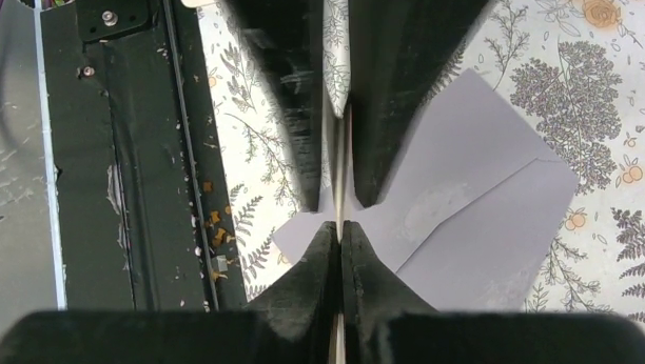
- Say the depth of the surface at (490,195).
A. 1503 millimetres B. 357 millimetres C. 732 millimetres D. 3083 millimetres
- B
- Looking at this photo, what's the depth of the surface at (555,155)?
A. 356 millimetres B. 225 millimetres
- A
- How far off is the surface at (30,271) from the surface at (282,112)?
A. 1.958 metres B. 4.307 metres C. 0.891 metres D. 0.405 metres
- D
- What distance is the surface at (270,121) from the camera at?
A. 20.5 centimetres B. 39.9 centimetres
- B
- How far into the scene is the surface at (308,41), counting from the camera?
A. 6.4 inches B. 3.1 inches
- B
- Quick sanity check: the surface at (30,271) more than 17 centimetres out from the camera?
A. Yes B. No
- A
